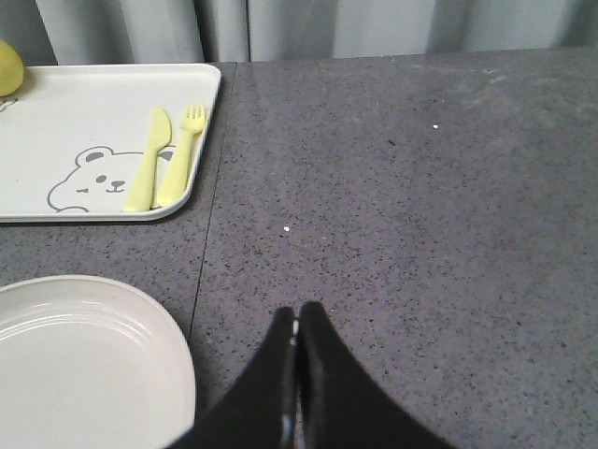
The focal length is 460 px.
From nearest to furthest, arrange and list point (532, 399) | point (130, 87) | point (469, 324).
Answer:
point (532, 399)
point (469, 324)
point (130, 87)

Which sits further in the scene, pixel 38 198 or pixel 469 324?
pixel 38 198

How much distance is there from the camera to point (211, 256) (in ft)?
1.172

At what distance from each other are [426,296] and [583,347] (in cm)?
9.9

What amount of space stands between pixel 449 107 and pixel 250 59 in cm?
27.0

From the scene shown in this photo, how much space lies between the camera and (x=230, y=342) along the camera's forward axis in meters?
0.304

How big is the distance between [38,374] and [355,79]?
17.50 inches

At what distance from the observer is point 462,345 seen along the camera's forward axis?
0.972 ft

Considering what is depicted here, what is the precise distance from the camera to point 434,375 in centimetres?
28.2

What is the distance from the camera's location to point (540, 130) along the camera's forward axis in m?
0.470

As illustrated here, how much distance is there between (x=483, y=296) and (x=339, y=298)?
0.100 m

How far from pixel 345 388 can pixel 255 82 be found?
0.524m

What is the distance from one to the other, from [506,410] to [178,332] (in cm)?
19.5

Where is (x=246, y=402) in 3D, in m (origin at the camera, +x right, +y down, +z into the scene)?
(-0.008, 0.030, 0.073)

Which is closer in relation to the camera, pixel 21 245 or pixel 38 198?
pixel 21 245

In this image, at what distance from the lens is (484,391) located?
274mm

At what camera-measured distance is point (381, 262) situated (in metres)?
0.348

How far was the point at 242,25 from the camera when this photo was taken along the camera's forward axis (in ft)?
1.924

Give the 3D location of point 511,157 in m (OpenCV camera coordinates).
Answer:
(0.204, -0.053, 0.439)

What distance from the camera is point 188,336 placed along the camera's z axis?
1.012 ft

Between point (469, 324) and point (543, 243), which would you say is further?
point (543, 243)

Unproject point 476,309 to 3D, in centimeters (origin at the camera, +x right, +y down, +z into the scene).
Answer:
(12.3, 6.5, 31.6)

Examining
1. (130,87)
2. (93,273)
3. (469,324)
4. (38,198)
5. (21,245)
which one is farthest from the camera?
(130,87)
